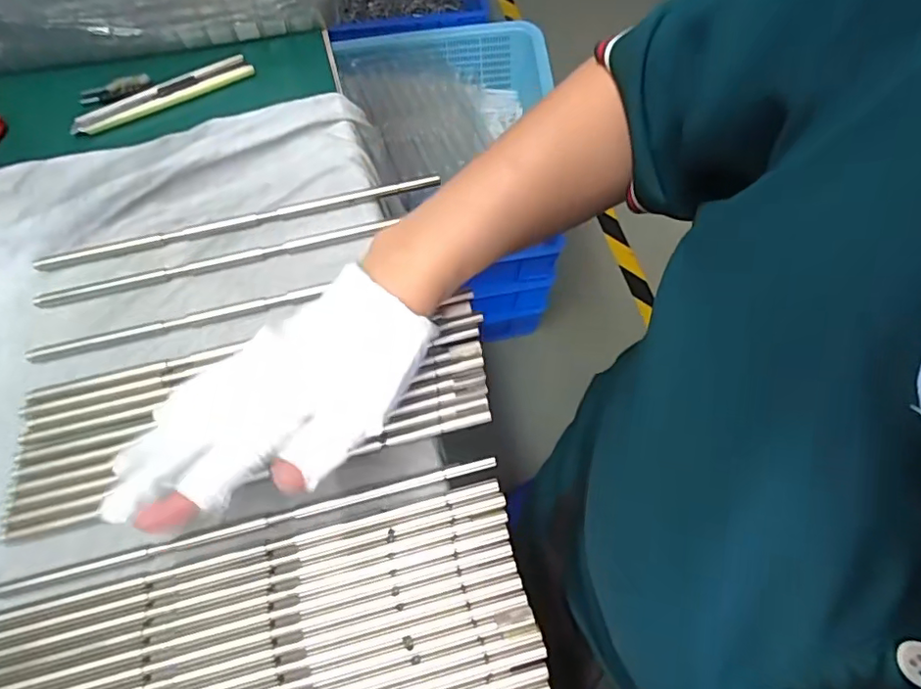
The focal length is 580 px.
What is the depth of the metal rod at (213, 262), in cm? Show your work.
Opposite edges: (32, 304), (396, 222)
Actual span ≈ 23.2 cm
Apparent span = √((396 − 32)² + (304 − 222)²) = 373 px
Distance from the camera = focal length × actual span / apparent span = 580 × 23.2 / 373 = 36.1 cm
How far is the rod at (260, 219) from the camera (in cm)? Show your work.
Opposite edges: (33, 267), (441, 180)
Actual span ≈ 27.4 cm
Apparent span = √((441 − 33)² + (267 − 180)²) = 417 px
Distance from the camera = focal length × actual span / apparent span = 580 × 27.4 / 417 = 38.1 cm
